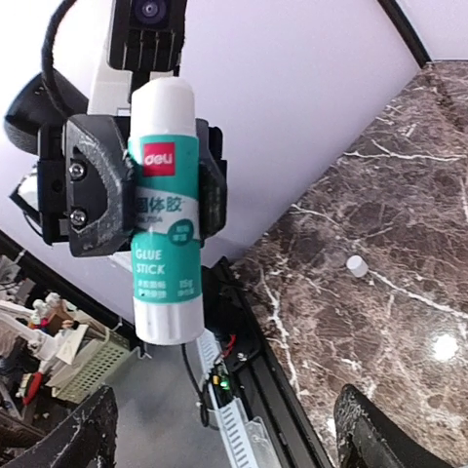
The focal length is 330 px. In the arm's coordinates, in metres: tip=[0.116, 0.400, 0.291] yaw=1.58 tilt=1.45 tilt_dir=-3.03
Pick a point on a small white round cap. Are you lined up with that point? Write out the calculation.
Small white round cap: at (356, 265)
Spot straight below the gripper: below the image
Offset right in the image ≈ 0.013 m
Offset up in the image ≈ 0.291 m
Image right, in the arm's axes = (cos(yaw), sin(yaw)) = (cos(1.58), sin(1.58)) = (-0.009, 1.000)
Image up, in the arm's axes = (-sin(yaw), cos(yaw)) = (-1.000, -0.009)
Move = offset right · image right + offset up · image up = 0.013 · (-0.009, 1.000) + 0.291 · (-1.000, -0.009) = (-0.291, 0.010) m
Goal = tip + move = (0.116, 0.400) + (-0.291, 0.010) = (-0.175, 0.410) m
Distance to move = √((-0.291)² + 0.010²) = 0.291 m
Lined up (within 0.02 m)? 0.291 ≥ 0.02, so no
